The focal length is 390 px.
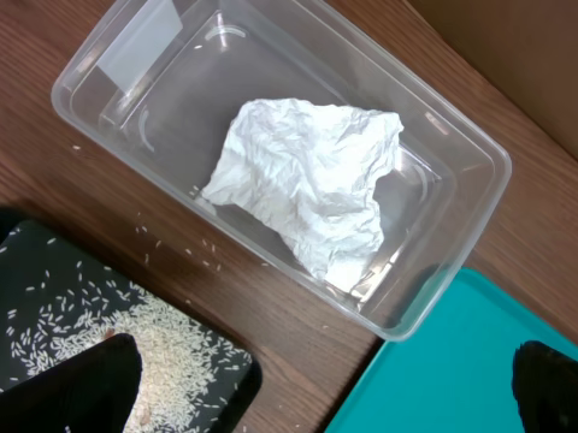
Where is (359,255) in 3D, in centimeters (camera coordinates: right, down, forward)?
(7.1, 3.9, 38.6)

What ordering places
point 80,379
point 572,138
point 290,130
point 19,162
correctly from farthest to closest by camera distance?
point 572,138 → point 19,162 → point 290,130 → point 80,379

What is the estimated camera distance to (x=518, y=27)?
13.81 inches

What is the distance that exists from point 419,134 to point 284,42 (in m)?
0.16

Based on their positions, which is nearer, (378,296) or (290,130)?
(290,130)

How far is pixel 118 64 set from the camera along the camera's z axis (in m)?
0.32

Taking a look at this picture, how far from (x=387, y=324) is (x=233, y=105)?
0.27 m

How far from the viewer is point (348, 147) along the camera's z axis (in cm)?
35.7

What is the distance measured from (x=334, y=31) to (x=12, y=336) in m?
0.38

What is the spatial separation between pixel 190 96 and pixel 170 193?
0.11 m

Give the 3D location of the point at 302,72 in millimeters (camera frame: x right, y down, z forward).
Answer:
(15, -145, 396)

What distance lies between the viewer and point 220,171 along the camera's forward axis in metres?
0.36

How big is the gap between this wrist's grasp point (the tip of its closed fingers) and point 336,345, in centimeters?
31.7

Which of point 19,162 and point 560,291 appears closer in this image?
point 19,162

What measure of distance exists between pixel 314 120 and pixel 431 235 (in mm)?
164

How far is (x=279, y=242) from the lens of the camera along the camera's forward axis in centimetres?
38.0

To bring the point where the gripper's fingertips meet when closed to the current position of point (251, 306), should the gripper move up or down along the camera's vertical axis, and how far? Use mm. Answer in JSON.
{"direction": "down", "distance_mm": 54}

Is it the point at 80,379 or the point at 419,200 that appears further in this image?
the point at 419,200

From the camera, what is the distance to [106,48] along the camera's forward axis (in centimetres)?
30.0

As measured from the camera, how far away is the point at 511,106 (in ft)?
1.40

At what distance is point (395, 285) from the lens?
39.9 cm

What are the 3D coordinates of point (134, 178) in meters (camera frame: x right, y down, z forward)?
(-0.145, -0.036, 0.386)

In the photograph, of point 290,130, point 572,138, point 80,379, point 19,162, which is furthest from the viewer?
point 572,138

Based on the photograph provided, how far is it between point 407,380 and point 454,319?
0.269 ft

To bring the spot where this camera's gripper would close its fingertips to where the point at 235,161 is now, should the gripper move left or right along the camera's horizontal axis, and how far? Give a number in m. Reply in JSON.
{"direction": "left", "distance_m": 0.056}

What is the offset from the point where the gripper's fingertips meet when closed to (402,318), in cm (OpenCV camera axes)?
(8.6, 5.1, 22.3)

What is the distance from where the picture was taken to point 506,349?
40.8 cm
